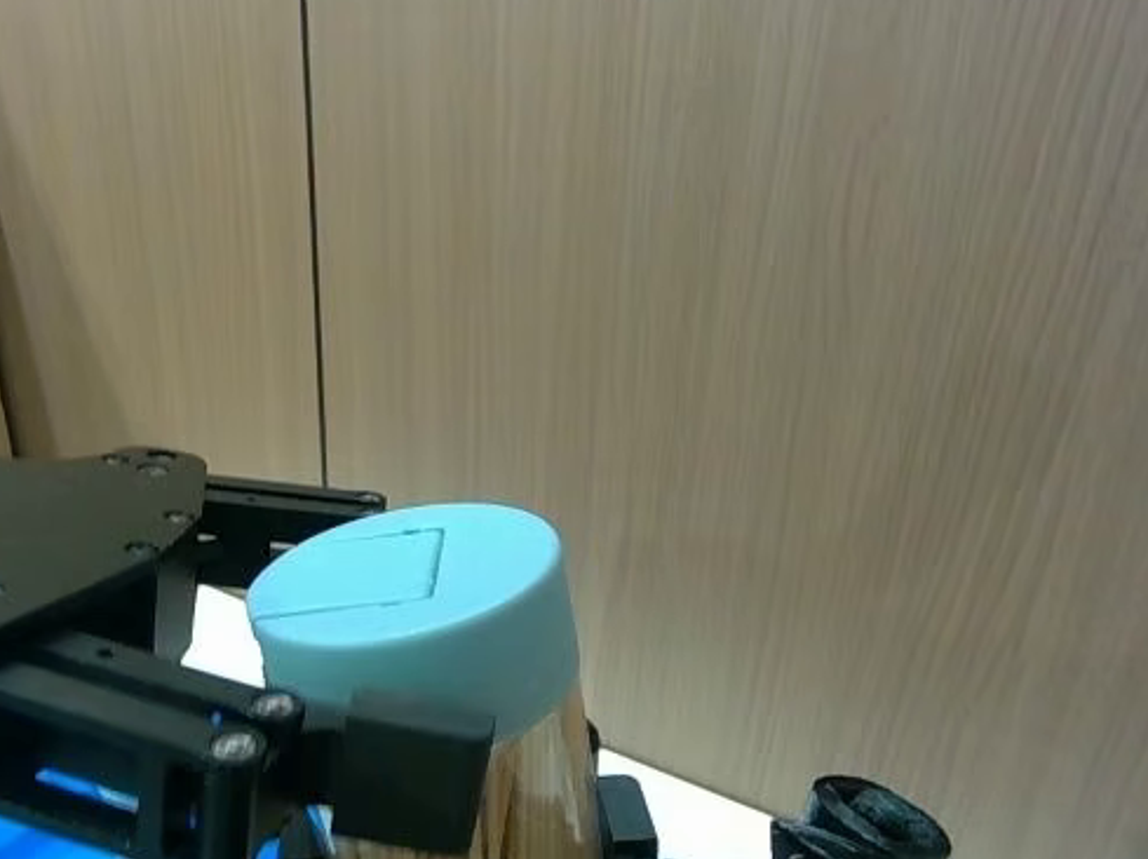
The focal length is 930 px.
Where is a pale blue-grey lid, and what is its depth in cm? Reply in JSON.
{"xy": [435, 599], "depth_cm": 11.8}
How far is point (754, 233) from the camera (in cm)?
45.2
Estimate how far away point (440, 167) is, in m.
0.542
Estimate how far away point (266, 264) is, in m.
0.646
